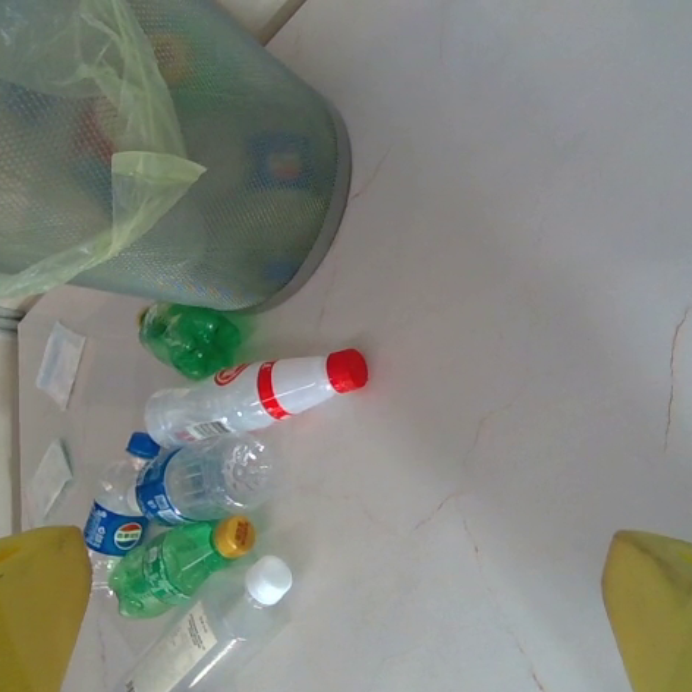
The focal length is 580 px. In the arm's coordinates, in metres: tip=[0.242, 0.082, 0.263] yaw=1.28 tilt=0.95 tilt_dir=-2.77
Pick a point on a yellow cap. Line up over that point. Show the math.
Yellow cap: at (235, 535)
Spot straight below the gripper: (680, 511)
Offset right in the image: about -0.295 m
Offset up in the image: about -0.027 m
Image right, in the arm's axes = (cos(yaw), sin(yaw)) = (cos(1.28), sin(1.28)) = (0.287, 0.958)
Image up, in the arm's axes = (-sin(yaw), cos(yaw)) = (-0.958, 0.287)
Move = offset right * image right + offset up * image up = -0.295 * (0.287, 0.958) + (-0.027) * (-0.958, 0.287) = (-0.059, -0.290) m
Target = tip + move = (0.242, 0.082) + (-0.059, -0.290) = (0.183, -0.208) m
Distance to move = sqrt((-0.059)^2 + (-0.290)^2) = 0.296 m
Lined up before moving (within 0.02 m)? 0.296 >= 0.02, so no
